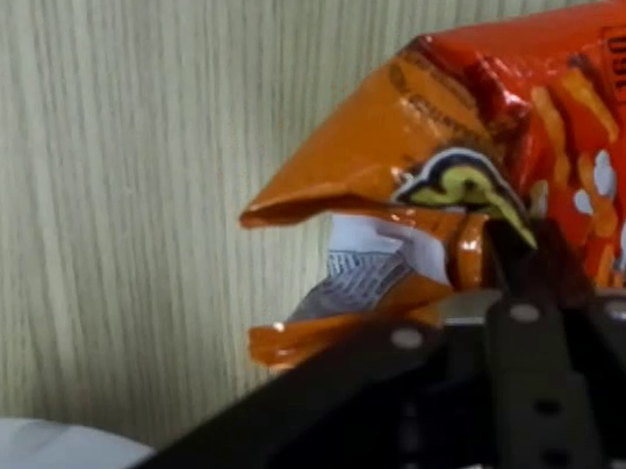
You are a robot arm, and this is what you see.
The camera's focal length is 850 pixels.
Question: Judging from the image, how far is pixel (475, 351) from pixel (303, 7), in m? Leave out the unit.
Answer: 0.129

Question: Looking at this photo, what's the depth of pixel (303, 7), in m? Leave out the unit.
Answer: 0.225

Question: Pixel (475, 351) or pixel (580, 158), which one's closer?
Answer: pixel (475, 351)

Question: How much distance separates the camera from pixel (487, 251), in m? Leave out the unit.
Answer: 0.156

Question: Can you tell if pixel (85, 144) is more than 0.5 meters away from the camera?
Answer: No

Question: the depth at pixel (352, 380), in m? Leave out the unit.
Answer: 0.111

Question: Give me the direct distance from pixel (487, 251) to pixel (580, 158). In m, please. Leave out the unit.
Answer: 0.027

